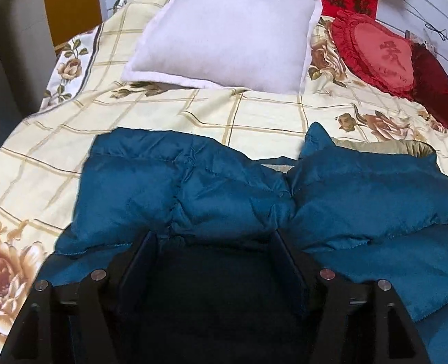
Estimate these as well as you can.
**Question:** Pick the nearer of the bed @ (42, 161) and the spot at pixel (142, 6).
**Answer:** the bed @ (42, 161)

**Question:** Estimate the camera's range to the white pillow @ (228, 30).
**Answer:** 34.3 centimeters

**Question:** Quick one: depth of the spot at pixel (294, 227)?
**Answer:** 12.6 centimeters

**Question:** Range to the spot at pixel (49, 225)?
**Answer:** 16.4 centimeters

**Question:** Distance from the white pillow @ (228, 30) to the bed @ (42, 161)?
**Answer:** 40.7 centimeters

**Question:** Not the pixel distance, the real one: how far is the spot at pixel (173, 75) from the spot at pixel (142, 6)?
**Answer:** 28.0 centimeters

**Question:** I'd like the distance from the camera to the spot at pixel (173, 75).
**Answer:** 38.2 centimeters

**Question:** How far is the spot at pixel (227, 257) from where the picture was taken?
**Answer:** 11.8 centimeters

